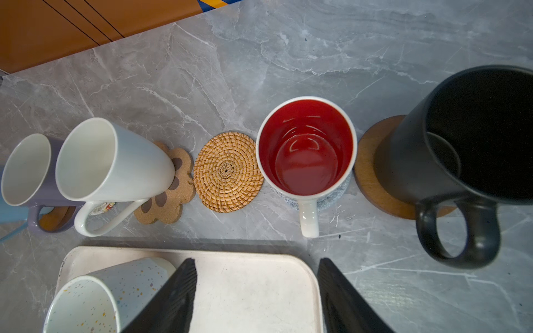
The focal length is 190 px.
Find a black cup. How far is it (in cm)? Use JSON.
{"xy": [456, 154], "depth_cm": 18.6}
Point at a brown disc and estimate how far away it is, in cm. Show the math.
Location: (228, 177)
Endpoints: (217, 135), (236, 210)
Size in the image = √((236 − 217)² + (210 − 135)²) = 77 px
Actual size ≈ 10.6 cm
Depth = focal length × actual size ÷ size in the image = 190 × 10.6 ÷ 77 = 26.2 cm
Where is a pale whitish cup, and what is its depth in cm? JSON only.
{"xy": [98, 302], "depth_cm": 21.0}
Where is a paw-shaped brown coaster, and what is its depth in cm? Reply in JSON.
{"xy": [161, 208], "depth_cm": 27.3}
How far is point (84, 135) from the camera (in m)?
0.214
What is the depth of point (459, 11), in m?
0.236
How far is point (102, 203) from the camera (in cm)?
20.2
